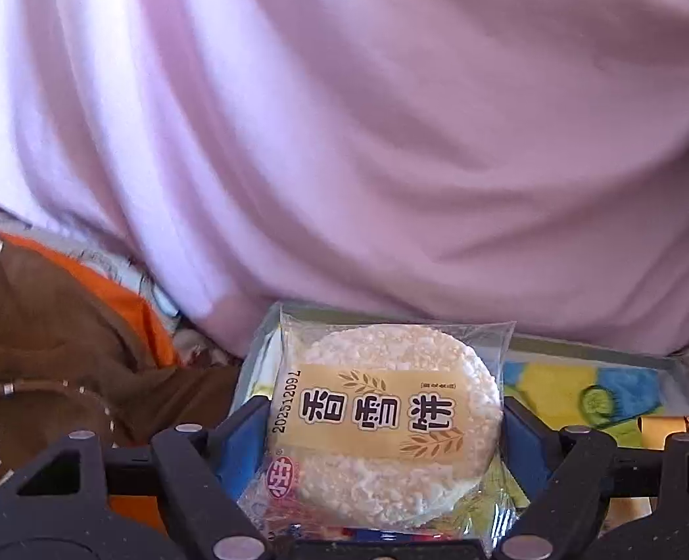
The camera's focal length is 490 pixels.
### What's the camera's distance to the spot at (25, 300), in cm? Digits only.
24.0

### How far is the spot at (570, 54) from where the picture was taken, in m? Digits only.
0.365

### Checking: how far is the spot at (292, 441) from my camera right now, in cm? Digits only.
13.0

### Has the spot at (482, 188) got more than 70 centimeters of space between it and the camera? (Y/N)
N.

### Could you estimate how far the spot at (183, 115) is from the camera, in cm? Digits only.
34.2

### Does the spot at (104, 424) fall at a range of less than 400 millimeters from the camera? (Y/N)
Y.

